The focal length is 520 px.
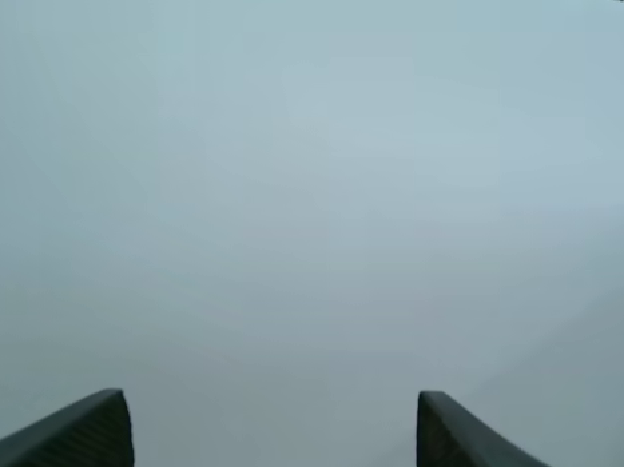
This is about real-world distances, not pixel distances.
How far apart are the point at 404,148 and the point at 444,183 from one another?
0.129 feet

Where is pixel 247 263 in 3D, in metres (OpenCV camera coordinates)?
(-0.044, 0.021, 0.363)

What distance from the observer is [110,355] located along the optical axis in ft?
1.16

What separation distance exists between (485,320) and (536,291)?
0.153 feet

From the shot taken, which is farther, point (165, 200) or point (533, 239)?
point (533, 239)

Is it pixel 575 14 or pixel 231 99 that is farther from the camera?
pixel 575 14

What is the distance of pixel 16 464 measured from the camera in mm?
76

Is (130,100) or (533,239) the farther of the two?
(533,239)

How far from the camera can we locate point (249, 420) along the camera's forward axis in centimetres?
36.4

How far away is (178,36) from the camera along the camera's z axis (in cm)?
36.1

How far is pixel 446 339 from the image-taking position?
1.242 feet

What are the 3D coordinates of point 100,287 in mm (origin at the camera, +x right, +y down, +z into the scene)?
(-142, 37, 353)

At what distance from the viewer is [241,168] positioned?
0.36m

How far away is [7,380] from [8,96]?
18.8 cm

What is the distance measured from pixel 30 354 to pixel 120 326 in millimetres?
63

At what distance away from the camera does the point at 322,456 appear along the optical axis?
1.213 feet

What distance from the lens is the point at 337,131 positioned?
372 millimetres

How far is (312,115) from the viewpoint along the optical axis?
14.55 inches

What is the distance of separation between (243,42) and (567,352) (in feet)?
1.10

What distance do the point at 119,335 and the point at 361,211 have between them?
189 millimetres

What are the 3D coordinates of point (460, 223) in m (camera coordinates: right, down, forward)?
(0.110, -0.007, 0.381)
